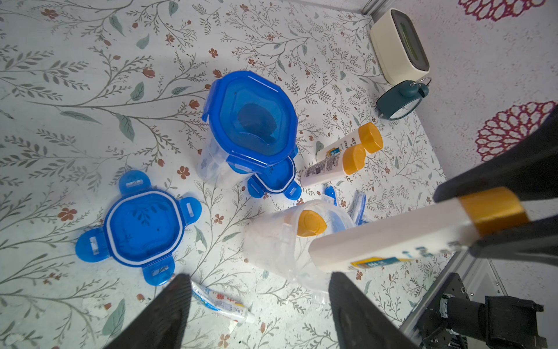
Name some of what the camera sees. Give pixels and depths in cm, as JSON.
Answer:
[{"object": "held bottle", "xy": [392, 232], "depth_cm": 11.6}, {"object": "toothpaste tube", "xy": [220, 302], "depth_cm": 24.6}, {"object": "loose lid", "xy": [142, 223], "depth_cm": 23.6}]

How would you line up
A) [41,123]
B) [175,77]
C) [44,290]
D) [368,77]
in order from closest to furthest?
[44,290], [41,123], [175,77], [368,77]

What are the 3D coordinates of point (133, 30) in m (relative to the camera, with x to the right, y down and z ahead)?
(-0.197, -0.199, 0.292)

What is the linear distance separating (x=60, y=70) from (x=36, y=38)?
0.152 feet

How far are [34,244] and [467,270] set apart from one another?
2.717ft

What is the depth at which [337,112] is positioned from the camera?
0.45 metres

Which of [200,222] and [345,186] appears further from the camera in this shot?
[345,186]

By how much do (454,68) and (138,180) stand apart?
815 mm

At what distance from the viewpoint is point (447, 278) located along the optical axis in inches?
17.94

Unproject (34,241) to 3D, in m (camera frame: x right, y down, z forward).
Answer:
(-0.234, 0.065, 0.196)

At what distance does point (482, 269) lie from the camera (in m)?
0.53

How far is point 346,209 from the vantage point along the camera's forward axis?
1.249ft

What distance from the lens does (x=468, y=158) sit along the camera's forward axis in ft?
1.86

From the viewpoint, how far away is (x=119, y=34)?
0.28 m

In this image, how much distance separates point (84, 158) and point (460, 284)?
759 mm

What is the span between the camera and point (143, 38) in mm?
296

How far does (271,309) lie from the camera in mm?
276

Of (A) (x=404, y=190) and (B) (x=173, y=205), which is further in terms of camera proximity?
(A) (x=404, y=190)
